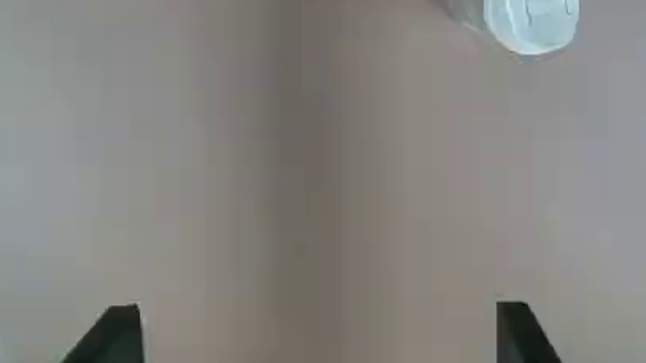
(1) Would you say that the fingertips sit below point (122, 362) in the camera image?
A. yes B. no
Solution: B
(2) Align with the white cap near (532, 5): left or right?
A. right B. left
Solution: A
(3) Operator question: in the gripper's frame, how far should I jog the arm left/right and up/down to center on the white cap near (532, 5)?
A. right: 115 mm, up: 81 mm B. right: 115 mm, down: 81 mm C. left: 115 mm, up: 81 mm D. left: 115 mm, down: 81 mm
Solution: A
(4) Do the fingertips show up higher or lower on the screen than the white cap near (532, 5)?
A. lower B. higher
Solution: A
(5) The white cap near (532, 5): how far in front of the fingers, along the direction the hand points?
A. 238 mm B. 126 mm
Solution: A
